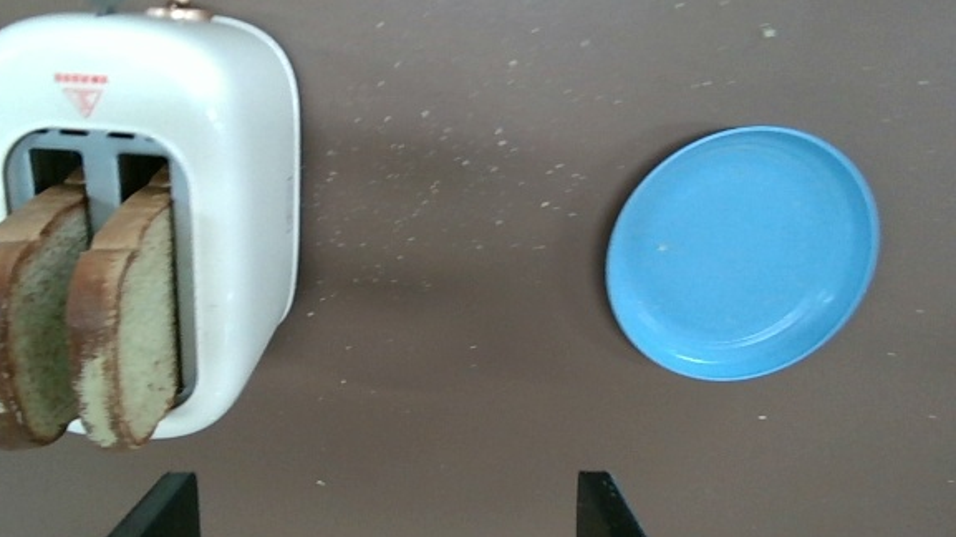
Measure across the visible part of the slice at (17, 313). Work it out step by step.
Real size ≈ 10.4 cm
Opposite edges: (8, 448), (25, 205)
Size in the image = sqrt((25 - 8)^2 + (448 - 205)^2) = 244 px
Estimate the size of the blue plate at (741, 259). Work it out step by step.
Real size ≈ 19.7 cm
Opposite edges: (644, 352), (842, 154)
Size in the image = sqrt((842 - 644)^2 + (352 - 154)^2) = 280 px
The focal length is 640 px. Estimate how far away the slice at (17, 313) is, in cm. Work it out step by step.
Distance = focal length * real size / size in the image = 640 * 10.4 / 244 = 27.3 cm
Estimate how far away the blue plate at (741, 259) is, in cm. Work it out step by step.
Distance = focal length * real size / size in the image = 640 * 19.7 / 280 = 45.0 cm
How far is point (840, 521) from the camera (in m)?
0.570
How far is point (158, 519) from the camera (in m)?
0.128
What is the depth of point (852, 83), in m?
0.452
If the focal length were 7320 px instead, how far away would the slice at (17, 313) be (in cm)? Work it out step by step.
Distance = focal length * real size / size in the image = 7320 * 10.4 / 244 = 312.0 cm
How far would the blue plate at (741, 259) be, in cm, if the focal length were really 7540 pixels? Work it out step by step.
Distance = focal length * real size / size in the image = 7540 * 19.7 / 280 = 530.5 cm
